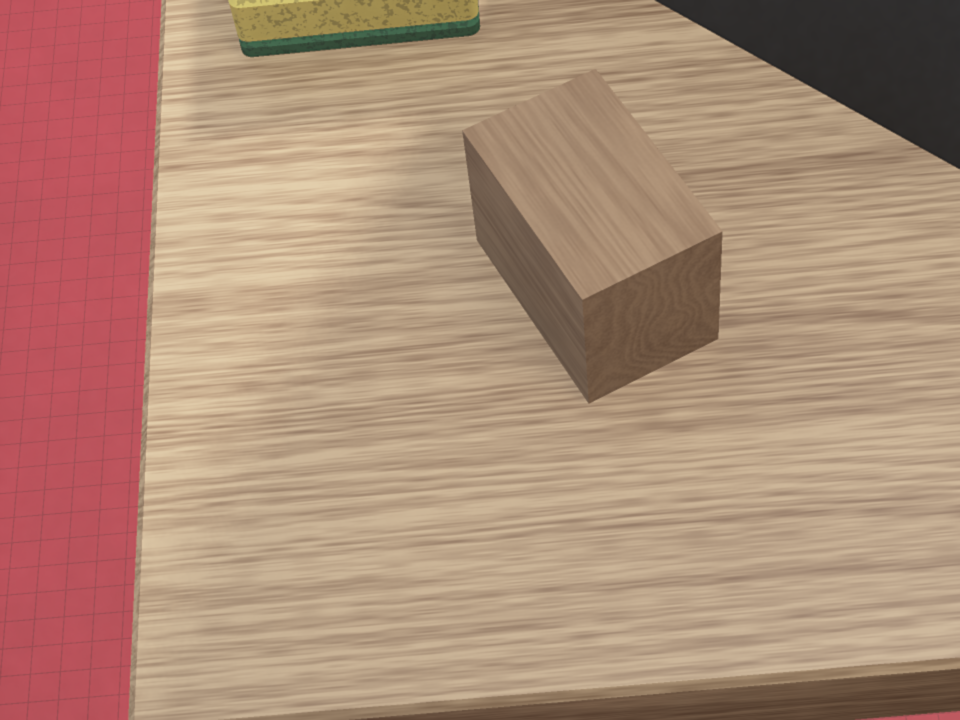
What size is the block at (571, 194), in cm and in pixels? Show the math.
Actual size ≈ 8.0 cm
Edge pixels: (511, 107), (682, 356)
Apparent size = √((682 - 511)² + (356 - 107)²) = 302 px
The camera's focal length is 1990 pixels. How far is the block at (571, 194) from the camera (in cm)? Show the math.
Distance = focal length · actual size / apparent size = 1990 · 8.0 / 302 = 52.7 cm
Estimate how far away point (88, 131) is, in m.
1.530
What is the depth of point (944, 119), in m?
0.547
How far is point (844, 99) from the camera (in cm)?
57.2
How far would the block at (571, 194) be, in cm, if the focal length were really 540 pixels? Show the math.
Distance = focal length · actual size / apparent size = 540 · 8.0 / 302 = 14.3 cm
